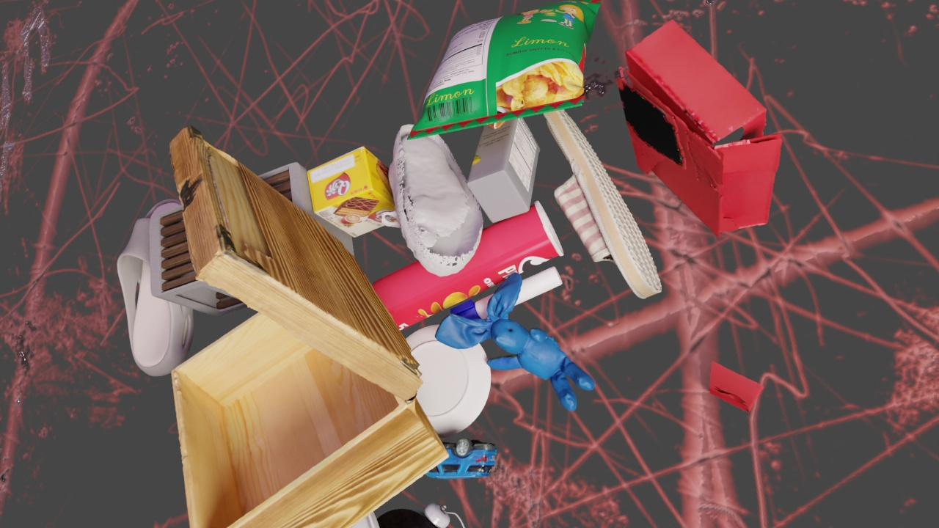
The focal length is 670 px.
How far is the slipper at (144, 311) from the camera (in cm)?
94.8
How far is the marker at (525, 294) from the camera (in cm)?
78.8
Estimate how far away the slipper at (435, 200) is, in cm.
79.5
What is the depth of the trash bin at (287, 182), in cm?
88.2
